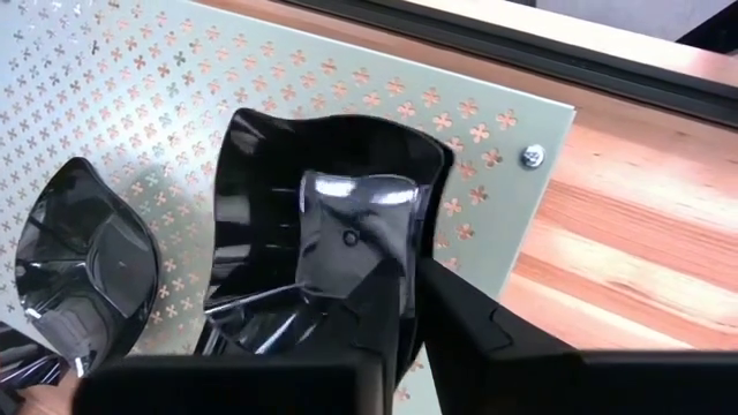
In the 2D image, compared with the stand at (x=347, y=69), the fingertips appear lower.
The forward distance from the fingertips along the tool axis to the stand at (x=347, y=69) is 0.08 m.
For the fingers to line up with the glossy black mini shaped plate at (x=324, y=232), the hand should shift 0.03 m left.
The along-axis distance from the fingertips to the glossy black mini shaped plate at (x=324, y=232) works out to 0.02 m.
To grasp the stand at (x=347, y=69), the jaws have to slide left.
